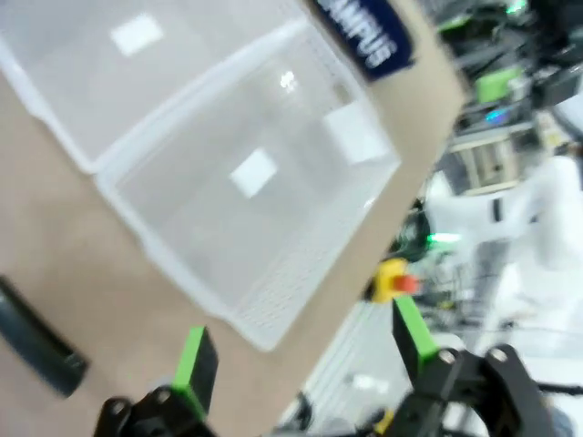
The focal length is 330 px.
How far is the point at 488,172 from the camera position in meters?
2.605

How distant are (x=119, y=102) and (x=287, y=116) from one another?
0.664 feet

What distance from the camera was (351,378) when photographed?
63.0 cm

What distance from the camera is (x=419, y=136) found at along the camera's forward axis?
578 mm

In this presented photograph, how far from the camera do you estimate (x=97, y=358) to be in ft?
0.846

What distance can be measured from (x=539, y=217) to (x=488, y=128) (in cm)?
216.9

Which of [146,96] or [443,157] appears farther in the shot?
[443,157]

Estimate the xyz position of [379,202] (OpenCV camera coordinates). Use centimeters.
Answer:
(13.5, -3.3, 49.9)

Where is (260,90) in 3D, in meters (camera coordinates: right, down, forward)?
(-0.038, -0.161, 0.377)

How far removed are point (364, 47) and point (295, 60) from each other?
0.479 ft

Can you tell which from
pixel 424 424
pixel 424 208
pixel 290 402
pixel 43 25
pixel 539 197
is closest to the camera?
pixel 424 424

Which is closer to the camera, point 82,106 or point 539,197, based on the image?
point 82,106

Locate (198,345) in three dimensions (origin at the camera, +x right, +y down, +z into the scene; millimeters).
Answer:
(-37, 48, 121)

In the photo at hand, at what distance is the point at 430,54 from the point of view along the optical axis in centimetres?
63.7

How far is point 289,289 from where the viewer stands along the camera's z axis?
0.336 m

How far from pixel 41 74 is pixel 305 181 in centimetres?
33.1

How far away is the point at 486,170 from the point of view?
2.603m

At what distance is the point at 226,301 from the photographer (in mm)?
343

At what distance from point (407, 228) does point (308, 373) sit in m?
0.450

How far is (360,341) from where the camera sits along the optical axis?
0.651 m

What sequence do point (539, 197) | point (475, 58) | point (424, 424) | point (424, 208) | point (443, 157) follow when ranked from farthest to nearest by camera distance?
point (443, 157), point (475, 58), point (424, 208), point (539, 197), point (424, 424)

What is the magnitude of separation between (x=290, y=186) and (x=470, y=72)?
2.252 metres

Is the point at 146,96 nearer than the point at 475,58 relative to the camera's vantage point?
Yes
